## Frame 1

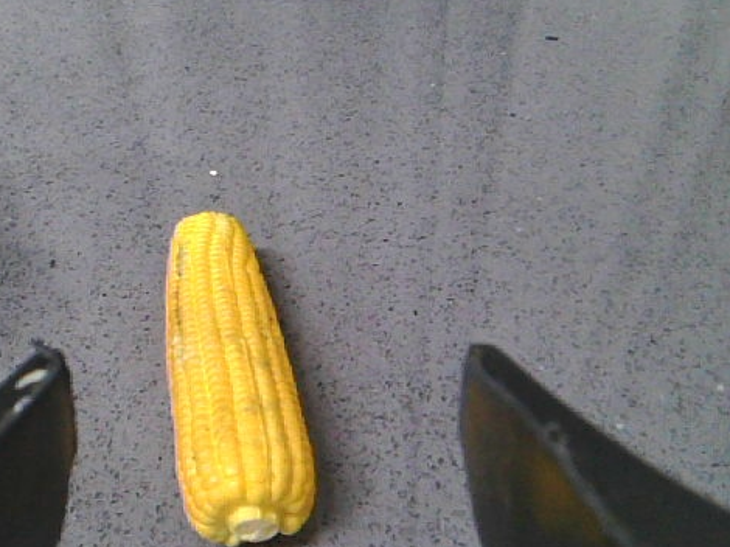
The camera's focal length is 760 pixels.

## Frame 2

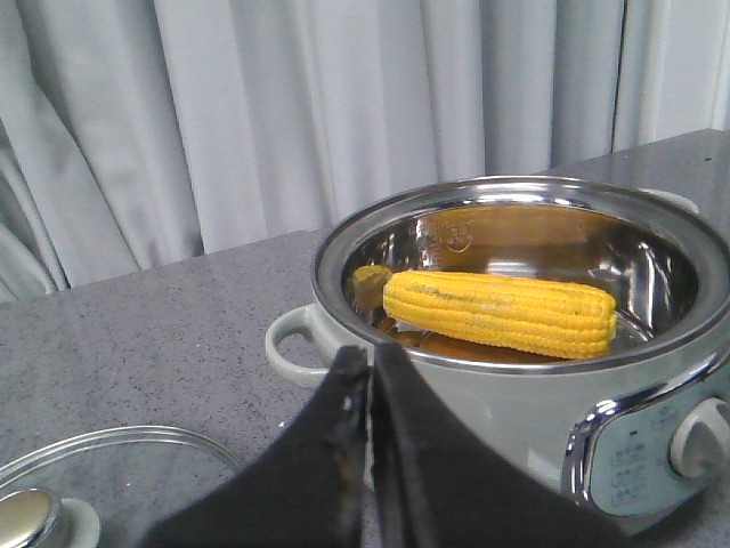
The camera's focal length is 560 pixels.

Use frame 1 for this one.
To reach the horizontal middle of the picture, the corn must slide right.
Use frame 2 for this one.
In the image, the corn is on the right.
